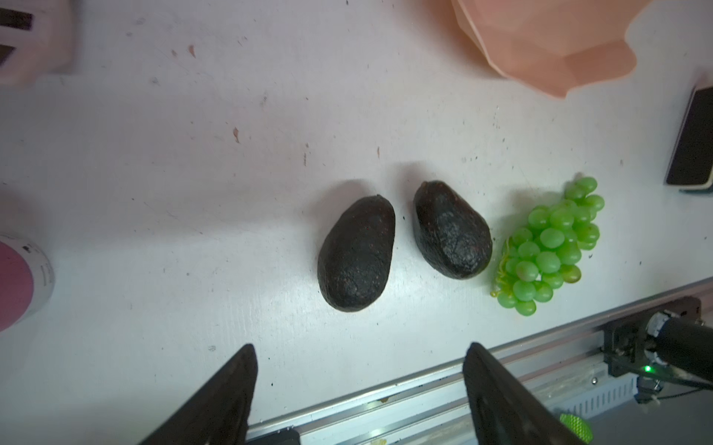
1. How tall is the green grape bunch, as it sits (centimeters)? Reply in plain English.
As it sits, the green grape bunch is 5.9 centimeters tall.
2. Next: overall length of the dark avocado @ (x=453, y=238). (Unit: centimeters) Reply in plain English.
At full length, the dark avocado @ (x=453, y=238) measures close to 8.1 centimeters.
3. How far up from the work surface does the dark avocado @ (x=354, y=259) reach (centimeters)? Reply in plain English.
The dark avocado @ (x=354, y=259) rises 5.3 centimeters from the work surface.
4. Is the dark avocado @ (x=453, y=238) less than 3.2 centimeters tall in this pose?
No
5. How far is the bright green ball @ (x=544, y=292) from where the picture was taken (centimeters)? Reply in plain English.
From the viewpoint of this photo, the bright green ball @ (x=544, y=292) is 23.5 centimeters away.
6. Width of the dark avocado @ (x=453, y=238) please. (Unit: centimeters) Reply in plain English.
The true width of the dark avocado @ (x=453, y=238) is 5.6 centimeters.
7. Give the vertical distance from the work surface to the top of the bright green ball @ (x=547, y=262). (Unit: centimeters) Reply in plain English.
The top of the bright green ball @ (x=547, y=262) is 5.9 centimeters above the work surface.
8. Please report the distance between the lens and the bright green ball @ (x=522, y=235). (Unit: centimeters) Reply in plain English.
The z-distance from the camera to the bright green ball @ (x=522, y=235) is 26.4 centimeters.
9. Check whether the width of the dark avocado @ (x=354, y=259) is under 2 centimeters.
No
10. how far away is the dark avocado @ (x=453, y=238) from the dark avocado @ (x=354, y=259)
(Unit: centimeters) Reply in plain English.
A straight line from the dark avocado @ (x=354, y=259) to the dark avocado @ (x=453, y=238) would be 8.5 centimeters long.
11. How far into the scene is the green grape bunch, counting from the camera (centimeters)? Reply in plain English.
The green grape bunch appears at a camera distance of 23.1 centimeters.
